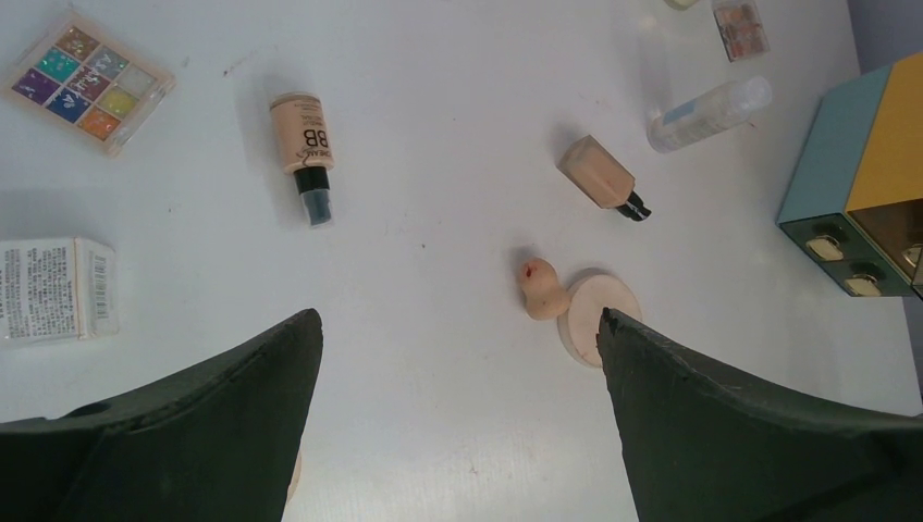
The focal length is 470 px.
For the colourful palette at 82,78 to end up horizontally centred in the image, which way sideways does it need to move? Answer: right
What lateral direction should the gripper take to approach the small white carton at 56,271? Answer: left
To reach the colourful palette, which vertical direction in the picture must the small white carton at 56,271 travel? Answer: up
